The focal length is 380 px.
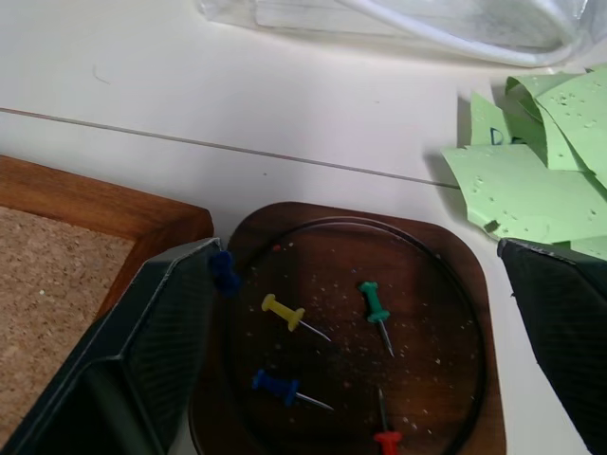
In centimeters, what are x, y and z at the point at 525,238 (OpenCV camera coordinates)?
(9.4, 0.5, 15.3)

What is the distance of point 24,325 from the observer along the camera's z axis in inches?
4.52

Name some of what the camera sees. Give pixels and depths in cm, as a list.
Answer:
- tray [446,284]: 13.8 cm

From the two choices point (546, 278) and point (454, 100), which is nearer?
point (546, 278)

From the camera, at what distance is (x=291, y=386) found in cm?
11.5

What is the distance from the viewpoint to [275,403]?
0.111 metres

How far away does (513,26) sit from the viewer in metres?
0.195

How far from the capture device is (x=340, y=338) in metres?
0.125

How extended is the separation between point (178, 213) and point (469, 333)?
0.111 meters

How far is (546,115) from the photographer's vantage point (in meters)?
0.173

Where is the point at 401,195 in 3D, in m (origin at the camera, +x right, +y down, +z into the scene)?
(0.046, -0.014, 0.167)

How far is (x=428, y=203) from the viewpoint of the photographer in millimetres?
165

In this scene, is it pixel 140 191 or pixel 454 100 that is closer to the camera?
pixel 140 191

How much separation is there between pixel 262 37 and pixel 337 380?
185mm

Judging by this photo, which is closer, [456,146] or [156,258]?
[156,258]

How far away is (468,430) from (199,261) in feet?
0.311

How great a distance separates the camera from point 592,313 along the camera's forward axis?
66 millimetres

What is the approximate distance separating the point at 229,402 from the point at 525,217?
137 mm
